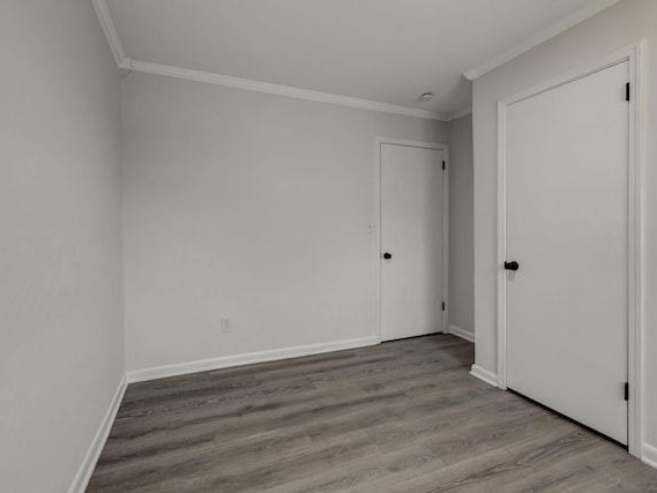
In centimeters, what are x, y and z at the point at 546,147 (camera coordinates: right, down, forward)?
(140, -64, 209)

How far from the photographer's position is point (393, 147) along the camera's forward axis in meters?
3.34

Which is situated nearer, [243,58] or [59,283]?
[59,283]

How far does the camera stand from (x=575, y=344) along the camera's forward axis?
1996 mm

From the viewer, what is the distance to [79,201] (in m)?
1.47

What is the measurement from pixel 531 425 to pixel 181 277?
8.70ft

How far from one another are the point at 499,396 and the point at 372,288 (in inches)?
55.4

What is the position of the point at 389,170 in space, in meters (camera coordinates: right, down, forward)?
(0.63, -0.79, 3.33)

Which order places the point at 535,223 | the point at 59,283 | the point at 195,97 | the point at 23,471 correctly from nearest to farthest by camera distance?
1. the point at 23,471
2. the point at 59,283
3. the point at 535,223
4. the point at 195,97

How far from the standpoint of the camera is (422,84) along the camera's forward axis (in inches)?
112

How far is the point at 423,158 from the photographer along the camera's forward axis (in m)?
3.50

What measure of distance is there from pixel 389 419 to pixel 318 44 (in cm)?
253

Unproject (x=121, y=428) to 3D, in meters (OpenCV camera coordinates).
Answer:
(-1.25, 1.10, 1.90)

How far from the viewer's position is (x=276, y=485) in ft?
4.91

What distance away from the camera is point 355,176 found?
3.17 meters

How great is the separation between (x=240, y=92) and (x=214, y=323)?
1.98 m

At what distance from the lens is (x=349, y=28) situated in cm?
204

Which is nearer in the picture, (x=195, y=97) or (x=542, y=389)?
(x=542, y=389)

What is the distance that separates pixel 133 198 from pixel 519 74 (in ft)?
9.68

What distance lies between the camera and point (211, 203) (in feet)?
8.70

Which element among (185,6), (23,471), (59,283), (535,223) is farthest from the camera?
(535,223)

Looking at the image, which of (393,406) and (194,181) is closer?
(393,406)

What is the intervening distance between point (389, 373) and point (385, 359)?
0.94 ft
